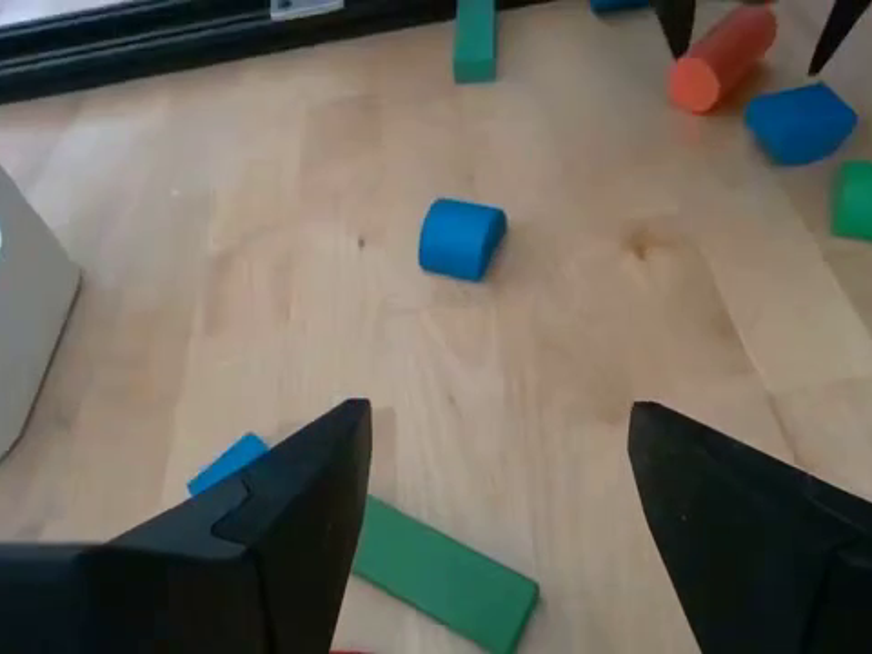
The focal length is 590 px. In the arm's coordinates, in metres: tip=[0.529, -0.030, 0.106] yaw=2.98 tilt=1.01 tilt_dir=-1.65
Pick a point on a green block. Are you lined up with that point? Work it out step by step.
Green block: at (475, 596)
Going straight down, the gripper lands at: (524, 576)
Gap right in the picture ≈ -0.015 m
Gap up in the picture ≈ -0.006 m
Picture right, in the arm's axes = (cos(yaw), sin(yaw)) = (cos(2.98), sin(2.98)) = (-0.987, 0.161)
Picture up, in the arm's axes = (-sin(yaw), cos(yaw)) = (-0.161, -0.987)
Move = gap right * picture right + gap up * picture up = -0.015 * (-0.987, 0.161) + (-0.006) * (-0.161, -0.987) = (0.016, 0.004) m
Goal = tip + move = (0.529, -0.030) + (0.016, 0.004) = (0.545, -0.026) m
Length of the move = sqrt(0.016^2 + 0.004^2) = 0.016 m
Lined up (within 0.02 m)? 0.016 < 0.02, so yes
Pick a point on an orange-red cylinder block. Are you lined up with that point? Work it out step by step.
Orange-red cylinder block: at (709, 71)
Going straight down, the gripper lands at: (524, 576)
Gap right in the picture ≈ 0.110 m
Gap up in the picture ≈ 0.230 m
Picture right, in the arm's axes = (cos(yaw), sin(yaw)) = (cos(2.98), sin(2.98)) = (-0.987, 0.161)
Picture up, in the arm's axes = (-sin(yaw), cos(yaw)) = (-0.161, -0.987)
Move = gap right * picture right + gap up * picture up = 0.110 * (-0.987, 0.161) + 0.230 * (-0.161, -0.987) = (-0.146, -0.209) m
Goal = tip + move = (0.529, -0.030) + (-0.146, -0.209) = (0.383, -0.239) m
Length of the move = sqrt((-0.146)^2 + (-0.209)^2) = 0.255 m
Lined up (within 0.02 m)? 0.255 >= 0.02, so no
